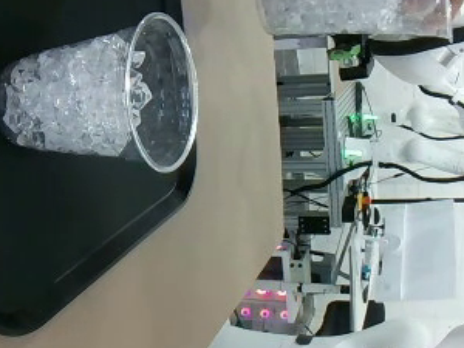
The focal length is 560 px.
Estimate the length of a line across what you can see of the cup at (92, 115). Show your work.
Physical size ~ 12.3 cm
Edges: (14, 143), (195, 80)
Apparent size = sqrt((195 - 14)**2 + (143 - 80)**2) = 192 px
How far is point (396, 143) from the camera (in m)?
2.341
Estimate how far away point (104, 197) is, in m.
0.457
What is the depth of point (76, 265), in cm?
42.4
